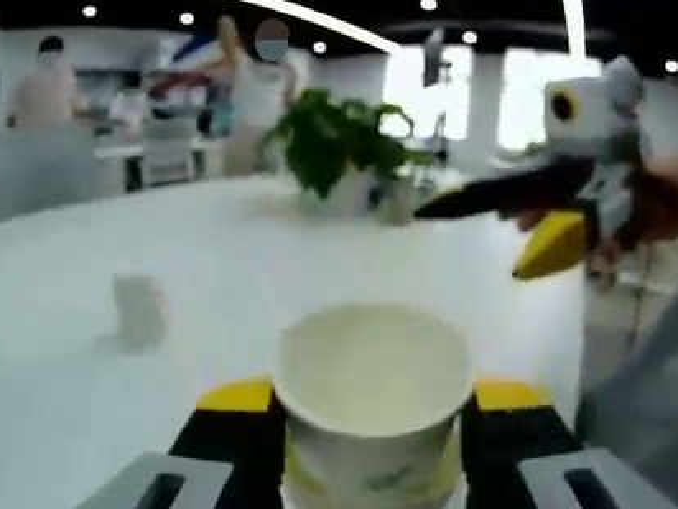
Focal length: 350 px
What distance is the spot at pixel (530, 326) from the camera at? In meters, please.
0.390 meters
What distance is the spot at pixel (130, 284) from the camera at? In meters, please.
0.284 meters
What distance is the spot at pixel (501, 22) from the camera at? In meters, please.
3.664 meters
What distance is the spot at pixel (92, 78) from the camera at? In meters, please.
3.549 meters
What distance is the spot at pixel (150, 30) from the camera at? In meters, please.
3.943 meters
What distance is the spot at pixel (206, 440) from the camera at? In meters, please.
0.076 meters
